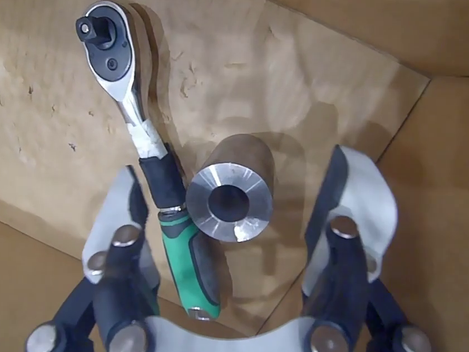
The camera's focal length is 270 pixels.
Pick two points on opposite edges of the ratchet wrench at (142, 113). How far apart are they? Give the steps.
Real size ≈ 19.3 cm
Endpoints: (100, 1), (218, 314)
Apparent size = √((218 - 100)² + (314 - 1)²) = 335 px
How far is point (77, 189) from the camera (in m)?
0.18
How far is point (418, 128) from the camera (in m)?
0.13
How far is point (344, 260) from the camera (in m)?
0.07
